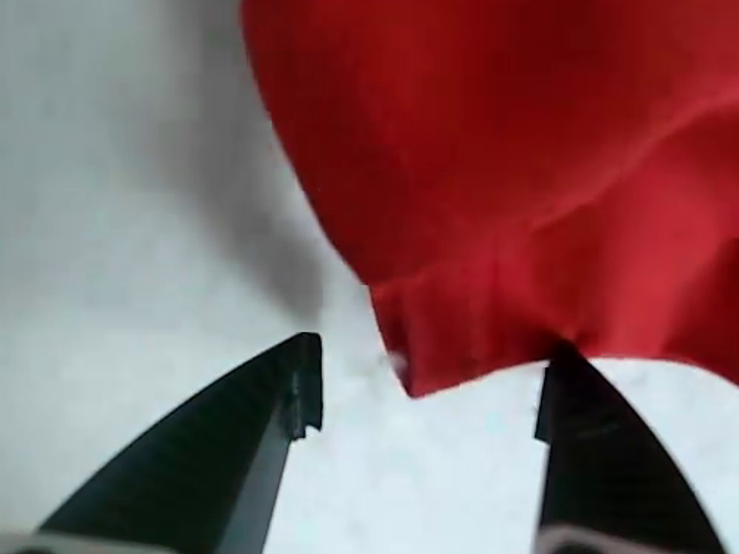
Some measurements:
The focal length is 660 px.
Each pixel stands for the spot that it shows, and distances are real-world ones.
Say how far pixel (727, 419) is from pixel (163, 110). Answer in a sentence.
distance from pixel (727, 419) to pixel (163, 110) is roughly 0.120 meters

Depth to pixel (727, 419), please. Answer in a sentence.
From the lens, pixel (727, 419) is about 0.132 meters away.

What distance is pixel (234, 246) from the camera at? Answer in a sentence.
The depth of pixel (234, 246) is 0.121 meters.

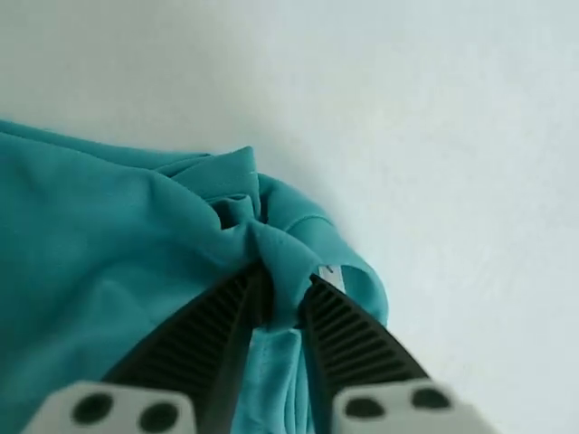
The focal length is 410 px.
Say how far pixel (512, 84) is from pixel (182, 46). Answer in a sentence.
distance from pixel (512, 84) to pixel (182, 46) is roughly 0.132 meters

Depth to pixel (384, 267), please. Answer in a sentence.
From the lens, pixel (384, 267) is about 0.182 meters away.

What distance is pixel (512, 84) from the camera at? Answer in a sentence.
The depth of pixel (512, 84) is 0.165 meters.

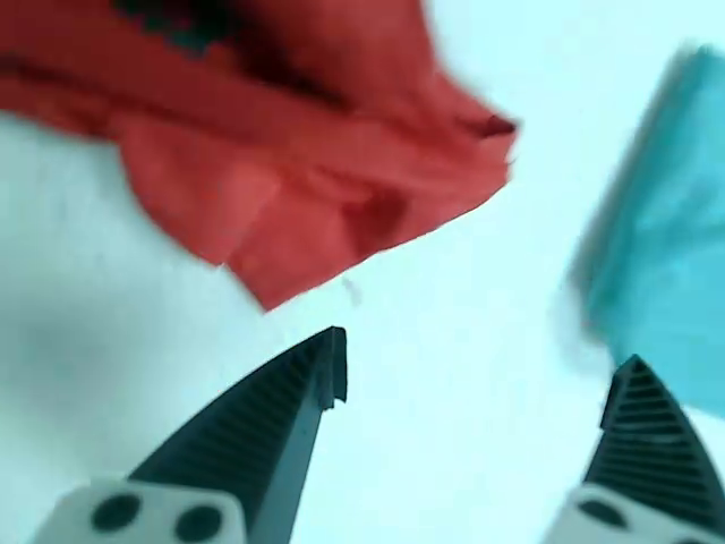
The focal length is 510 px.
Say how far pixel (34, 197) is from pixel (27, 464). Answer in a sentence.
distance from pixel (34, 197) to pixel (27, 464) is roughly 0.135 meters

Depth to pixel (491, 485), please. Answer in a sentence.
From the lens, pixel (491, 485) is about 0.261 meters away.

What distance is pixel (9, 508) from the camera at? Answer in a sentence.
The depth of pixel (9, 508) is 0.262 meters.

